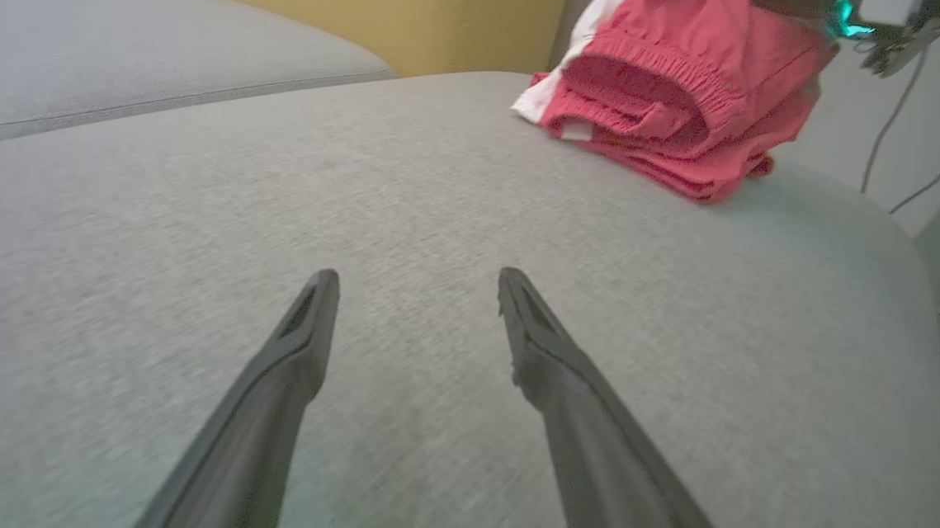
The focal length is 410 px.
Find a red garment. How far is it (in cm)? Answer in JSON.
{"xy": [680, 57], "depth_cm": 24.1}
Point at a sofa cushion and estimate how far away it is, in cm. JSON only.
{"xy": [383, 181], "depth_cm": 20.3}
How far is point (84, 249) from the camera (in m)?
0.140
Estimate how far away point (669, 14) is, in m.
0.250
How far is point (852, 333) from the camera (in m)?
0.179
